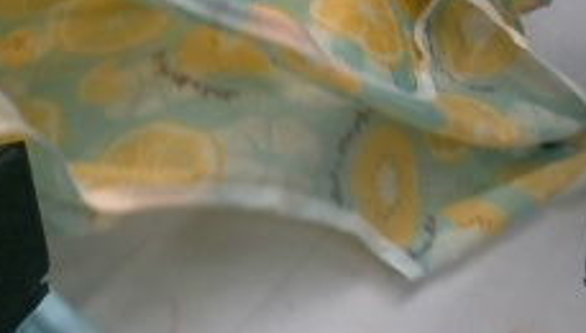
Input: Quick one: depth of the surface at (198, 11) (centimeters)?
Output: Approximately 17.8 centimeters.
Input: Looking at this photo, what's the depth of the surface at (413, 318) (centimeters)?
Output: 22.6 centimeters.
Input: Depth of the surface at (8, 267) from the viewer (centimeters)?
Output: Its depth is about 7.4 centimeters.
Input: Let me know whether the surface at (490, 165) is farther from the camera than 20 centimeters.
Output: Yep
Input: I'd like to know the distance between the surface at (456, 236) and the surface at (8, 267). Use centimeters.
Output: The distance is about 21.0 centimeters.
